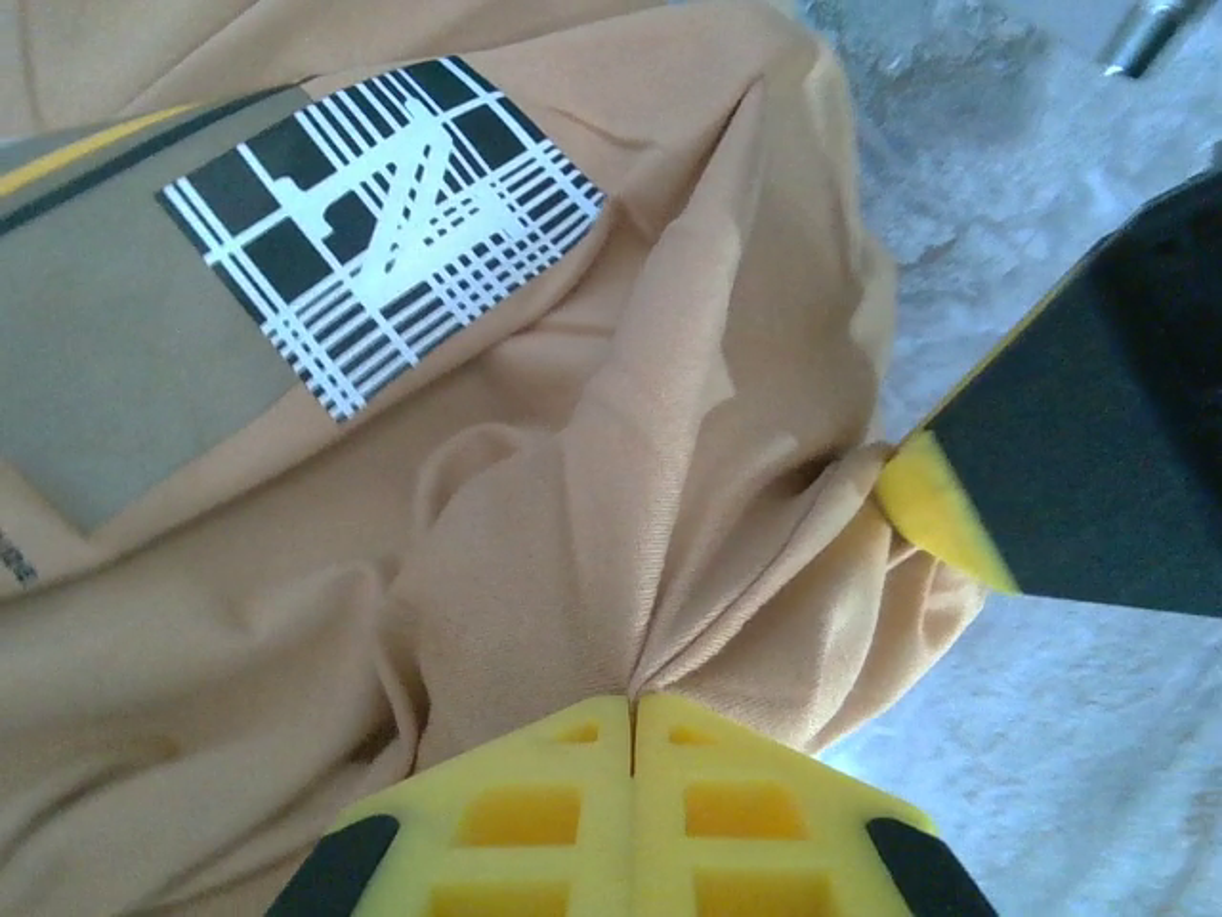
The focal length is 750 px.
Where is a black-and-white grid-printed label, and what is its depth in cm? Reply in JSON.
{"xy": [384, 214], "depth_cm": 15.1}
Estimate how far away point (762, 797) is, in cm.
7.1
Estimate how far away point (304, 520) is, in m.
0.15
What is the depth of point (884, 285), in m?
0.19
